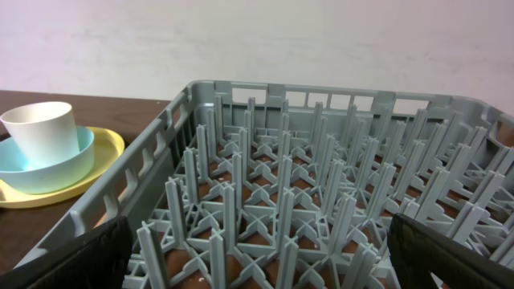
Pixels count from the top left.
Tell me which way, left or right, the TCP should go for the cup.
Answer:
left
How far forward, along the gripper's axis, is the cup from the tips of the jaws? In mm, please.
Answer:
roughly 215 millimeters
